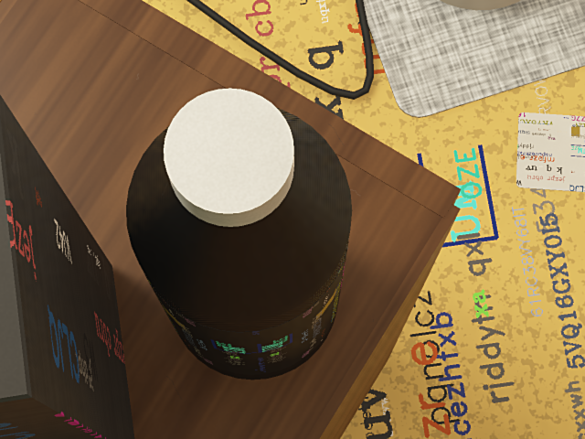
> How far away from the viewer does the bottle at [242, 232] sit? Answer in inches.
13.2
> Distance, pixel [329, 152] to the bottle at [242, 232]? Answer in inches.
1.9
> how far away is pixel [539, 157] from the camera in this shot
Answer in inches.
37.1
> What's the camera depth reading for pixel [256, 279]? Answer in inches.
13.8
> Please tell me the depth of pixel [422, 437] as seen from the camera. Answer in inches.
35.4
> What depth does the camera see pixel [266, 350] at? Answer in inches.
16.6
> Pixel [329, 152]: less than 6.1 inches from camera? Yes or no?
No
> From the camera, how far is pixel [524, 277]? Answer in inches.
36.4
